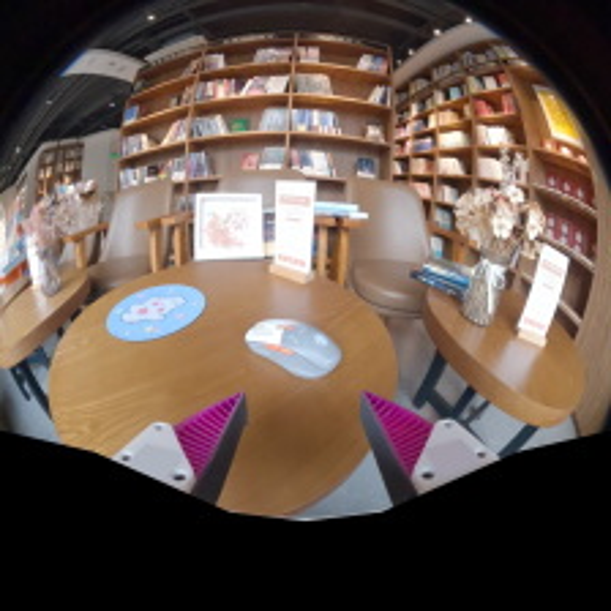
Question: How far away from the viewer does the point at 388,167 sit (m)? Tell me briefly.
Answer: In camera coordinates, the point at 388,167 has a depth of 1.729 m.

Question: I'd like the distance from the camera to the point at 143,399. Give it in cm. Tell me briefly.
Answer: Relative to the camera, the point at 143,399 sits at a depth of 20.8 cm.

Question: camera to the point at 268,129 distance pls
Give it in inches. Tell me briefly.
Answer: The distance from the camera to the point at 268,129 is 60.0 in.

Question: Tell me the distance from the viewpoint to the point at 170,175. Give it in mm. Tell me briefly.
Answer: The point at 170,175 appears at a camera distance of 1705 mm.

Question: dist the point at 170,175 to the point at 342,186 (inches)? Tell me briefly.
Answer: A string stretched from the point at 170,175 to the point at 342,186 would measure 63.8 in.

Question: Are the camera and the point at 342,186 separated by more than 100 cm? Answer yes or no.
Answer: Yes

